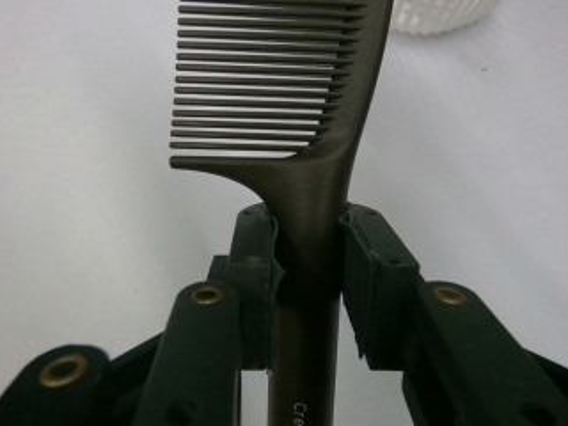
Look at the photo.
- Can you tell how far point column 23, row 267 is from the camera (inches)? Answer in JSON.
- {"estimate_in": 7}
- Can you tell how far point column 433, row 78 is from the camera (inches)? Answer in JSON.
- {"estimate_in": 8}
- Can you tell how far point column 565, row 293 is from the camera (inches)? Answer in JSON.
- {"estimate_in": 7}
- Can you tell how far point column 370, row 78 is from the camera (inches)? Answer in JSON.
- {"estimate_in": 3}
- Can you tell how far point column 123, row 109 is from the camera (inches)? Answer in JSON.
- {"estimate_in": 8}
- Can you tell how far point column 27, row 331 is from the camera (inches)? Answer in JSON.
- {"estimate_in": 7}
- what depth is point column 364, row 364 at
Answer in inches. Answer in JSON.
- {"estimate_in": 7}
